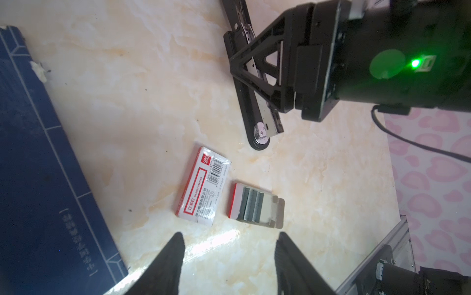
Input: Comparing the little open tray at <276, 212> with the staples at <252, 203>, which one lies farther from the fingertips of the gripper?
Output: little open tray
Input: Based on the image, should the gripper go left or right to retreat from the white-and-red box at <200, 186>?
Output: right
